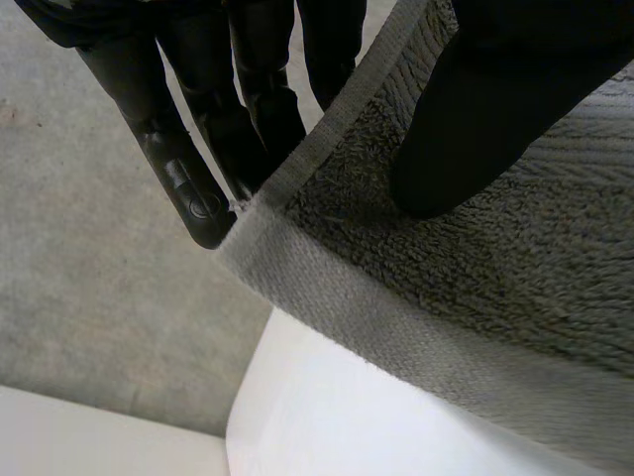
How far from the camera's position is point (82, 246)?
1.672 ft

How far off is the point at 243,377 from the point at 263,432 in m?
0.17

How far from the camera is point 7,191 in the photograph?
0.48 meters

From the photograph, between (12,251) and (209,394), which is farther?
(209,394)

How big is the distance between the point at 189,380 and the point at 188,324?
84 millimetres

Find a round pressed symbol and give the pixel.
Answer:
[203,207]

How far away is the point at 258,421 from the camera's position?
1.492 feet

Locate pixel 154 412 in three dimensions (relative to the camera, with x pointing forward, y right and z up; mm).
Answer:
(556, -236, -246)

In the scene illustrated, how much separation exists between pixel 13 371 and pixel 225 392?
27.5 centimetres

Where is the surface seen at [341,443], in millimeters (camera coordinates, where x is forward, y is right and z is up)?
(277, 17, -145)

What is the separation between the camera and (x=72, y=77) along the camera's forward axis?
0.49 meters

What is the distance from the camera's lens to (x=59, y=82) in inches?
19.11

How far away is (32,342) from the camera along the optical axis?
19.75 inches

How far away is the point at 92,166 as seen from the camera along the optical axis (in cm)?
50.5

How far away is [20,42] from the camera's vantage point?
0.47 m

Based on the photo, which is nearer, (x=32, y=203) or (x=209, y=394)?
(x=32, y=203)

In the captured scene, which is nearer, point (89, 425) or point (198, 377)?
point (89, 425)
